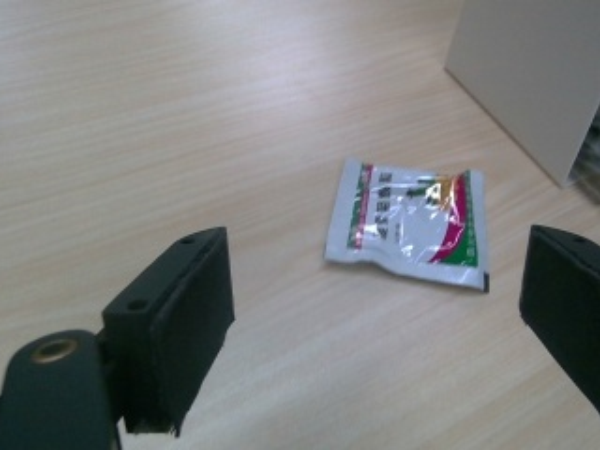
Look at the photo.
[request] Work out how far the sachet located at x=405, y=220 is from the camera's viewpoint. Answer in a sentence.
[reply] It's 206 mm away.
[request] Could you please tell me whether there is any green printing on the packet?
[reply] Yes, there is green printing on the packet.
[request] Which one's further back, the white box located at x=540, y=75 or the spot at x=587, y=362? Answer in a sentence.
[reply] The white box located at x=540, y=75 is farther.
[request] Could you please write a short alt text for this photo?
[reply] A small shiny packet lies on a pale wood-grain surface between two dark gripper fingers.
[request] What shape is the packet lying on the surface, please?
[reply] The packet is roughly rectangular and fairly flat.
